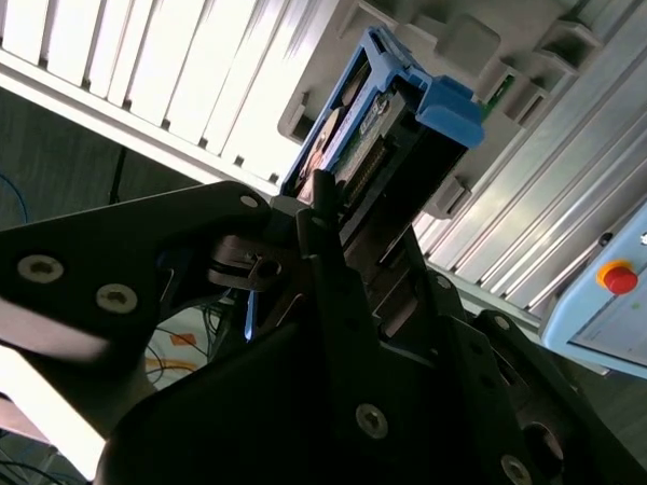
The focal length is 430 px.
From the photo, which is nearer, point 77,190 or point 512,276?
point 512,276

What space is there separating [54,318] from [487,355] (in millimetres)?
84

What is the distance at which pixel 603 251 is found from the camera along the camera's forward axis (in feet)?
1.464

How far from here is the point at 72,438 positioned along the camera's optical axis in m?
0.066

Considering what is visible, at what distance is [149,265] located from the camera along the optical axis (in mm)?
79

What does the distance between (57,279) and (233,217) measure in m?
0.042

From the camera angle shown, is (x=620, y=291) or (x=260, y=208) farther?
(x=620, y=291)

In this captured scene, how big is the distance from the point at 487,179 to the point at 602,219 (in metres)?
0.144

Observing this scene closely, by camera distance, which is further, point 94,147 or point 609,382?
point 609,382

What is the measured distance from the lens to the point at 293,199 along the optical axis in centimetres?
13.5

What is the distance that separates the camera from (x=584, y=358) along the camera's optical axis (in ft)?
1.747

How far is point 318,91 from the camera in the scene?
39.7cm

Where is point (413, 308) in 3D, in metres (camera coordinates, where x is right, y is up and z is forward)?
(0.025, -0.019, 0.120)

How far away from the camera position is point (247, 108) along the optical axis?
1.363ft

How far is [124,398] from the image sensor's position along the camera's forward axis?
68 millimetres

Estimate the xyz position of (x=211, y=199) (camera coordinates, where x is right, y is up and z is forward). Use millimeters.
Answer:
(-27, 10, 105)

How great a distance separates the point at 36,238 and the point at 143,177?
54.83 inches

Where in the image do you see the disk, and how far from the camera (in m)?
(383,126), 0.136 m

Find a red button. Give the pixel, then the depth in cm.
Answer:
(619, 280), 44.0 cm
